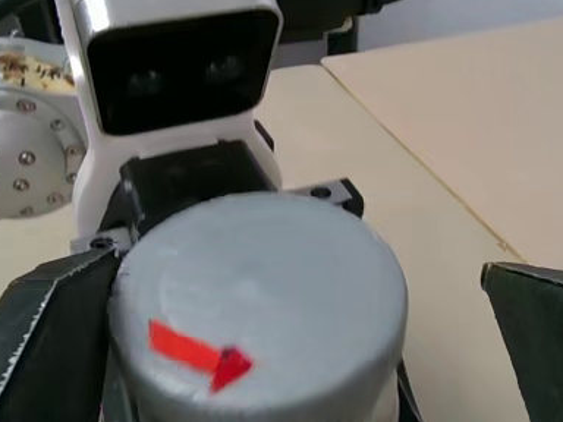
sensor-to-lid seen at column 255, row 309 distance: 8.8 cm.
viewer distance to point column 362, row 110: 58.0 cm.
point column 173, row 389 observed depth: 7.9 cm.
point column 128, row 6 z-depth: 11.2 cm.
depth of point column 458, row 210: 44.5 cm.
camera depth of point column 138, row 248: 10.3 cm.
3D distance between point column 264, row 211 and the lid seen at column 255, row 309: 2.4 cm.
